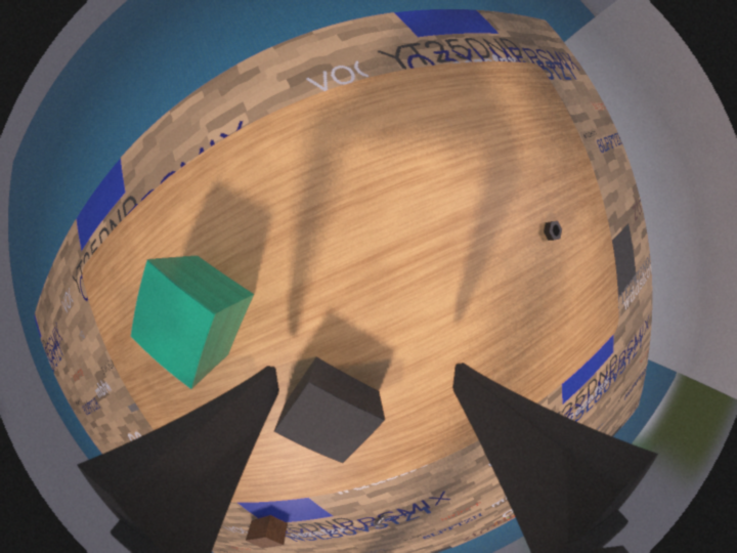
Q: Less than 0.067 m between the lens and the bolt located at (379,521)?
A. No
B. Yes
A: A
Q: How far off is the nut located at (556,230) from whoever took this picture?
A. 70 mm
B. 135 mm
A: B
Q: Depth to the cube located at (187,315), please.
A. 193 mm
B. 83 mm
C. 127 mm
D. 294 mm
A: B
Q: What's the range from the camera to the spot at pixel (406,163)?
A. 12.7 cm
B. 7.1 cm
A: A
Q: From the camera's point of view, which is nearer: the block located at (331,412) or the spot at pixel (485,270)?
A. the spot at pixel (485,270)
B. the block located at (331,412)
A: B
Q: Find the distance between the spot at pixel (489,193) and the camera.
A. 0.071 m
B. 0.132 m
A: B
